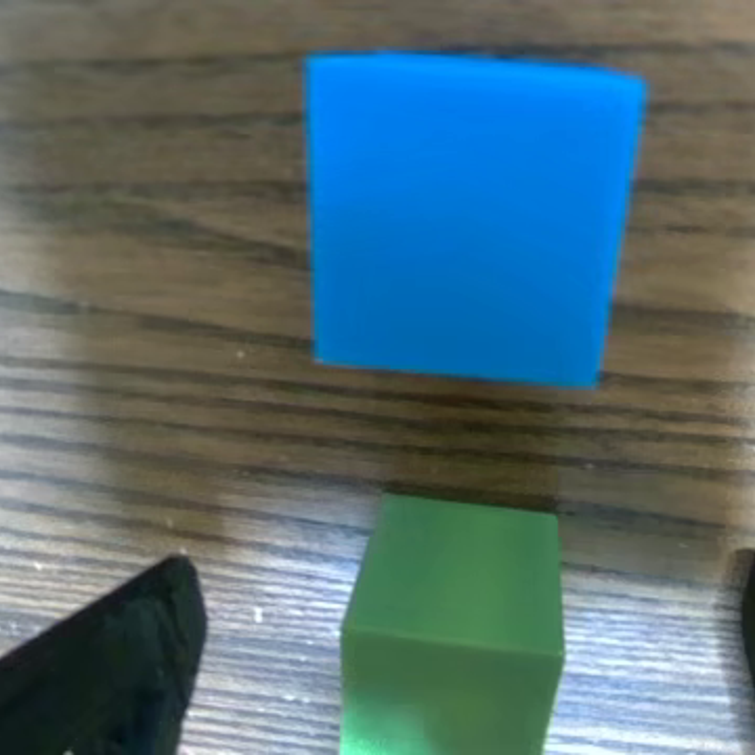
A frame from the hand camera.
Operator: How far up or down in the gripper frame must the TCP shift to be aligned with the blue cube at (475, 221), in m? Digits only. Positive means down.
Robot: -0.059
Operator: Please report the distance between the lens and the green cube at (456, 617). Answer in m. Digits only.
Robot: 0.081
